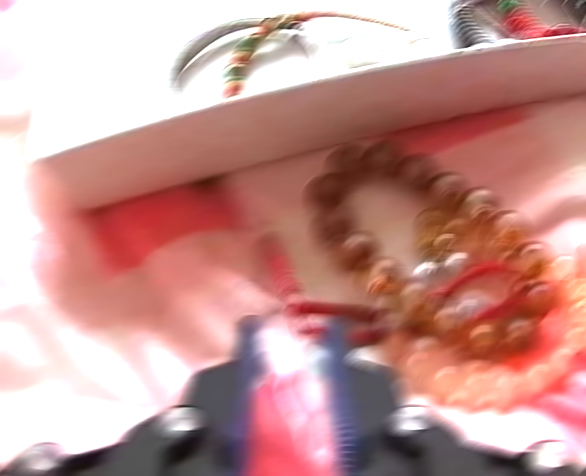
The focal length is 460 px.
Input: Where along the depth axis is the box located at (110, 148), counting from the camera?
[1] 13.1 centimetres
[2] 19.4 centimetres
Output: [1]
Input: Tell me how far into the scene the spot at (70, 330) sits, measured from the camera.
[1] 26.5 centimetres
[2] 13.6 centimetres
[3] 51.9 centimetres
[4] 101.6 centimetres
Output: [2]
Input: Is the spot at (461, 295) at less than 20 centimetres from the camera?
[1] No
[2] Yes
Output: [2]
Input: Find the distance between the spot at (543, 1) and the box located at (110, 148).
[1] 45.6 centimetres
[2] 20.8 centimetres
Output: [2]
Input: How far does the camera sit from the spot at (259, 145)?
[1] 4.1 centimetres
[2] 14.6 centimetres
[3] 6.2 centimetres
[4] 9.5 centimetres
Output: [2]
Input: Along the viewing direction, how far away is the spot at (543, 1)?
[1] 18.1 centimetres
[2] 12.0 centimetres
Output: [1]
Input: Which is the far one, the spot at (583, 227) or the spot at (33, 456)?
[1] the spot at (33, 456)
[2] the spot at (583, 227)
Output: [2]
